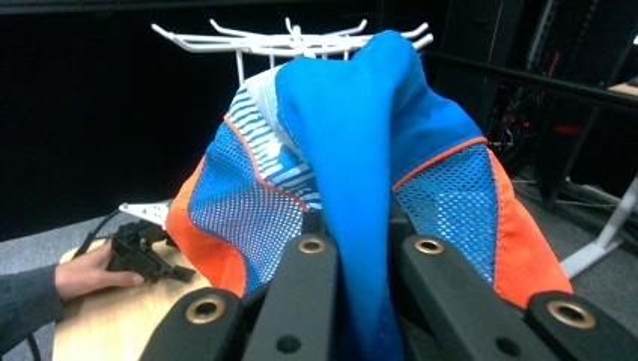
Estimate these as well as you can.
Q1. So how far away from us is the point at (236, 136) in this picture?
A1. Approximately 5.1 inches.

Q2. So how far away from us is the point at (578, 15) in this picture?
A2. Approximately 63.3 inches.

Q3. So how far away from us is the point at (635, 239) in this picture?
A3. Approximately 57.9 inches.

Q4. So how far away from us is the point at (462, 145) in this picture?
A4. Approximately 4.7 inches.

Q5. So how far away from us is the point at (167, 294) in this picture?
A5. Approximately 21.1 inches.

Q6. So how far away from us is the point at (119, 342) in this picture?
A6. Approximately 18.3 inches.

